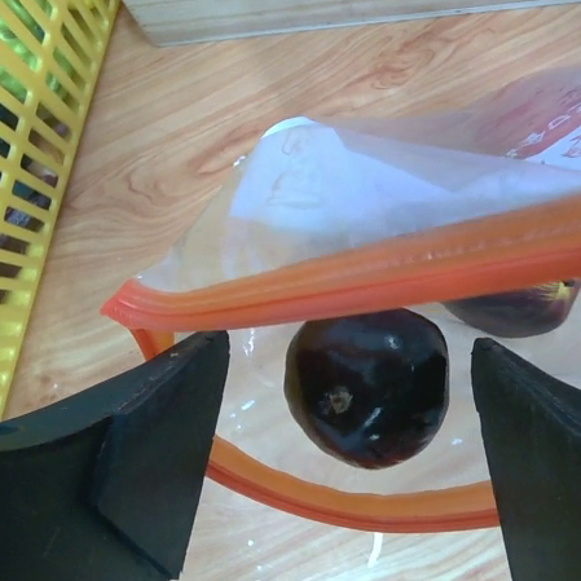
Query: What left-right shift would put the TCP in line with the yellow basket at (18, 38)?
Result: 16.2 centimetres to the left
Query: Along the line the hand is pointing, how far ahead of the fingertips does the yellow basket lie?
Result: 15.8 centimetres
